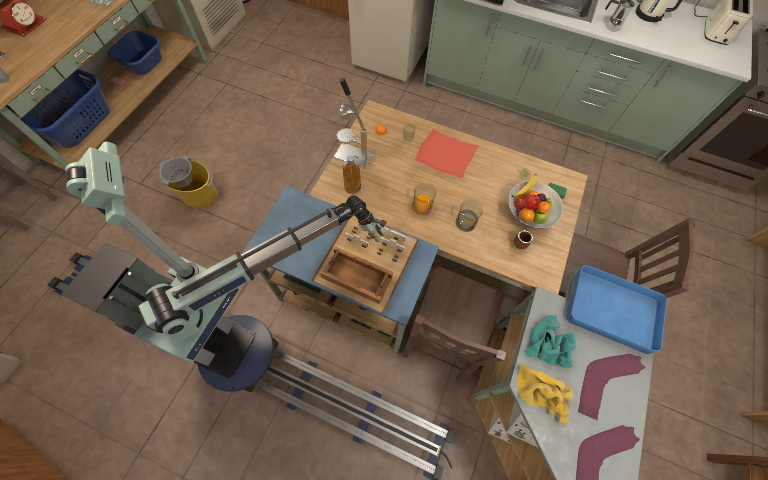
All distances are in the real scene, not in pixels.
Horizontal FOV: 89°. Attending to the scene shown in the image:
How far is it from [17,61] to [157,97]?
1.087m

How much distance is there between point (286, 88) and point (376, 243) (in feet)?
7.409

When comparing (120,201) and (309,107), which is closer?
(120,201)

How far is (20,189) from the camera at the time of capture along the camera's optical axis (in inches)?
118.77

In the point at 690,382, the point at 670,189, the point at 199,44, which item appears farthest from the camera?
the point at 199,44

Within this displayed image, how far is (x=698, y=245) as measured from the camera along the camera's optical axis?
2944 millimetres

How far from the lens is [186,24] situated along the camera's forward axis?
10.869ft

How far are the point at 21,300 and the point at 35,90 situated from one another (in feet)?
4.510

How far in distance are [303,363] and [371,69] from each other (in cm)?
263.7

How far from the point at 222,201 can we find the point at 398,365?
1798 millimetres

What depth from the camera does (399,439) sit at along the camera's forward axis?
2.321 metres

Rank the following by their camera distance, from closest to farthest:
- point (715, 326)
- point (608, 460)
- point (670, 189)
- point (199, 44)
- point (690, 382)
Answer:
point (608, 460)
point (690, 382)
point (715, 326)
point (670, 189)
point (199, 44)

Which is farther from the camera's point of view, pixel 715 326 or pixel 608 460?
pixel 715 326

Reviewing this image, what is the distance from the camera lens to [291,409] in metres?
2.368

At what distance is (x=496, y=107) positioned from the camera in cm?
351.2

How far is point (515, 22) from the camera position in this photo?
9.140ft

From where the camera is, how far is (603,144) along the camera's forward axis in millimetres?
3353

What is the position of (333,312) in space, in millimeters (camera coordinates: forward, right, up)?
(2536, -326, -468)

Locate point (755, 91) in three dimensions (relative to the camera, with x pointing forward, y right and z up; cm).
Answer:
(249.8, 236.4, 94.5)

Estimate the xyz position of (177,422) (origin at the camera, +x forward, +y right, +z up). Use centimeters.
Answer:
(233.3, -122.7, -108.5)

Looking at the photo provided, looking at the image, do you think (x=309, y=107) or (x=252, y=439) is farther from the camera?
(x=309, y=107)

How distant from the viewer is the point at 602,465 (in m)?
1.583

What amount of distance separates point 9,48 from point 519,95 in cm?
357.7
